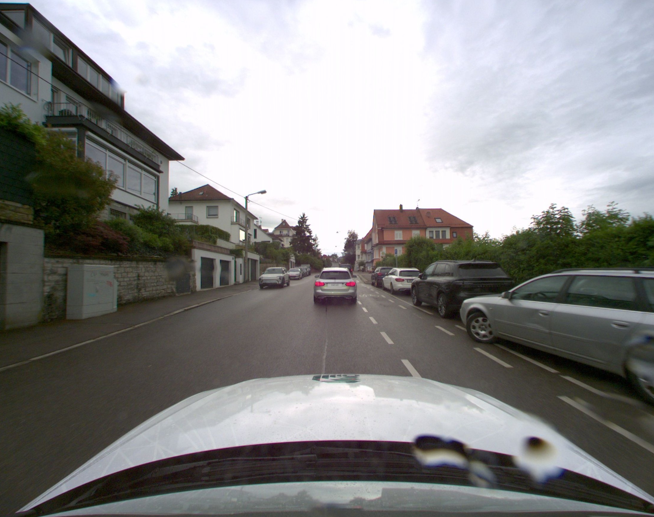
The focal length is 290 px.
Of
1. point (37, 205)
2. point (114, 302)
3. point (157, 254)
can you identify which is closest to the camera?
point (37, 205)

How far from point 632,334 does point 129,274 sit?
14.4 metres

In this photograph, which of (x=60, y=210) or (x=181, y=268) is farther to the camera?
(x=181, y=268)

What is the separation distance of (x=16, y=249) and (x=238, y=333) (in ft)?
21.0

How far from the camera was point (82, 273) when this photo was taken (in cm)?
904

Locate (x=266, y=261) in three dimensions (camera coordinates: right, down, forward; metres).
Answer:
(-7.65, 0.40, 36.72)

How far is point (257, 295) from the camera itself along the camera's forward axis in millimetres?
16035

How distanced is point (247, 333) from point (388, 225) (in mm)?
51149

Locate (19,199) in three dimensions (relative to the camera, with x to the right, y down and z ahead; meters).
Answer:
(-8.43, -1.60, 8.13)

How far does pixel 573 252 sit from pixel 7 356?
1390 centimetres

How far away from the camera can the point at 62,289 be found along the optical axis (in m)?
9.00

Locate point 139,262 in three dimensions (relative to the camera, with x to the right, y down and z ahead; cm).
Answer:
(-808, 18, 1263)

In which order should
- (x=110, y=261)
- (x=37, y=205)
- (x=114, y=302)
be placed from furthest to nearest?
(x=110, y=261)
(x=114, y=302)
(x=37, y=205)

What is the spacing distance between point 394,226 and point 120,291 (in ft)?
162

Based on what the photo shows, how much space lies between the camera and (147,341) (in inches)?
259

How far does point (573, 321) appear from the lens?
380 cm

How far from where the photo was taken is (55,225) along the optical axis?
941 centimetres

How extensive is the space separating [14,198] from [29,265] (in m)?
1.80

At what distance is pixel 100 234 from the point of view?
1049 cm

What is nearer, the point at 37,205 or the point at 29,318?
the point at 29,318

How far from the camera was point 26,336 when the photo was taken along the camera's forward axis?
22.5 ft

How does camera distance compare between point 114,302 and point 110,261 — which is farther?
point 110,261

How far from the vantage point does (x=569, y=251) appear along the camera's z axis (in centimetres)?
870
